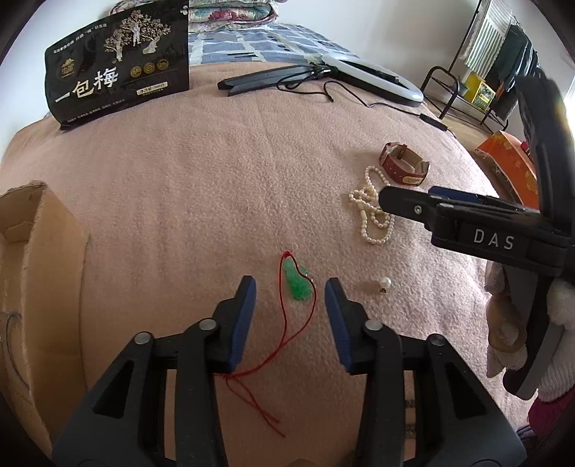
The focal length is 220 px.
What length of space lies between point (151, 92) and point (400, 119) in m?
0.39

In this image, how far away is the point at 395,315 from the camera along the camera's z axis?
5.35 inches

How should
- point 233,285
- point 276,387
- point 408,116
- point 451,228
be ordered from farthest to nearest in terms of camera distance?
point 408,116 > point 233,285 > point 276,387 > point 451,228

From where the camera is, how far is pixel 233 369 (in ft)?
0.21

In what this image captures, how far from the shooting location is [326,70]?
0.33m

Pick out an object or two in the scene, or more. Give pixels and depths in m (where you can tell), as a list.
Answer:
- cardboard box (43, 252)
- green pendant (297, 286): 0.138 m

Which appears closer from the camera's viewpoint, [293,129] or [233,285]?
[233,285]

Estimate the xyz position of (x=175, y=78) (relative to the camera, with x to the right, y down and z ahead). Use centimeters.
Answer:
(-15.9, -20.9, 23.0)

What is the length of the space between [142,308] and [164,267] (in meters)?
0.03

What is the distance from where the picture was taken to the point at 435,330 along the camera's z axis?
13.3 centimetres

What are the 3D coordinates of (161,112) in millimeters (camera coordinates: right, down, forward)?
(-159, -143, 218)

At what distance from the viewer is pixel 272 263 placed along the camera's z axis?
144 millimetres

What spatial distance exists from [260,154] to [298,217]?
0.246ft

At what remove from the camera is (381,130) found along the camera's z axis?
266 millimetres

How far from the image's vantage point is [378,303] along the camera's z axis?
0.14 m

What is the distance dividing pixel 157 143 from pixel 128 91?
0.448ft

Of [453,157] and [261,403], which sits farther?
[453,157]

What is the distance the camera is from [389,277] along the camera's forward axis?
5.95 inches
